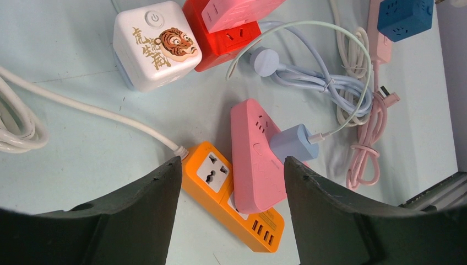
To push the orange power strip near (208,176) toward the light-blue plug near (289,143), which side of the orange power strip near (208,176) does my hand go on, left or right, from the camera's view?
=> Left
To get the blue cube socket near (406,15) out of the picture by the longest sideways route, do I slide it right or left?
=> Left
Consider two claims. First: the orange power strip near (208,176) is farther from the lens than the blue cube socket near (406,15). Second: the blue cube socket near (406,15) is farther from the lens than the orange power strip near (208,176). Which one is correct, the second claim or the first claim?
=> The second claim
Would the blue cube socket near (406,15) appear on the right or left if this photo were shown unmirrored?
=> Right
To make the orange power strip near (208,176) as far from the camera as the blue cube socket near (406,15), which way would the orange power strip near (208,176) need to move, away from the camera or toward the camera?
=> Away from the camera
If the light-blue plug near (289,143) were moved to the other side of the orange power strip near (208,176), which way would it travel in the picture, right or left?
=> Left
